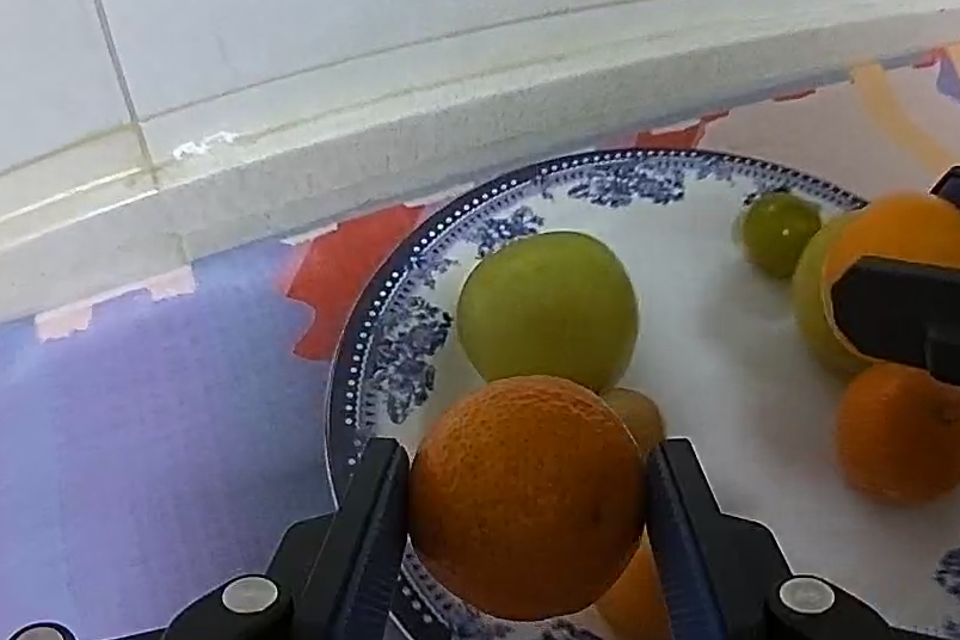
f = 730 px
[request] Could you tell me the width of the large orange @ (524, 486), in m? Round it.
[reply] 0.04
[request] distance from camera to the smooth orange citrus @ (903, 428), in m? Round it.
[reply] 0.17
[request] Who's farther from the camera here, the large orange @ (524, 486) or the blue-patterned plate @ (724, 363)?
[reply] blue-patterned plate
